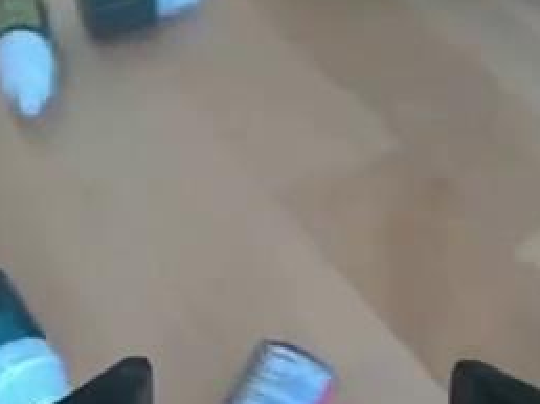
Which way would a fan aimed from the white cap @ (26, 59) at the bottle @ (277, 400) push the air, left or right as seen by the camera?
right
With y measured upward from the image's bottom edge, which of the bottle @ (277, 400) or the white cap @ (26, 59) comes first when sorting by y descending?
the white cap
